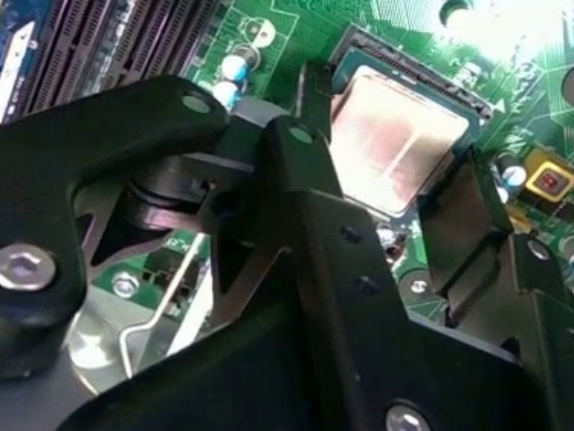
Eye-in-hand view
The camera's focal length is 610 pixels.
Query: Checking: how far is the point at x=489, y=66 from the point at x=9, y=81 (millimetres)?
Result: Estimated: 109 millimetres.
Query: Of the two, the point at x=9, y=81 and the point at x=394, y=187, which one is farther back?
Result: That's the point at x=394, y=187.
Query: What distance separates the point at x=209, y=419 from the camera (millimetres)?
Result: Close to 64 millimetres.
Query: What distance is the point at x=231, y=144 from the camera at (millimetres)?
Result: Somewhere near 113 millimetres.
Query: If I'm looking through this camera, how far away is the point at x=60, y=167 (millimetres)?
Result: 82 millimetres, roughly.
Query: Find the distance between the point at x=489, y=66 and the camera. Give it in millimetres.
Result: 142 millimetres, roughly.
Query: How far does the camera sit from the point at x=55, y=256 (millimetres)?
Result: Estimated at 71 millimetres.
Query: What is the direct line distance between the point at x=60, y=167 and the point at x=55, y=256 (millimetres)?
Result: I'd say 16 millimetres.
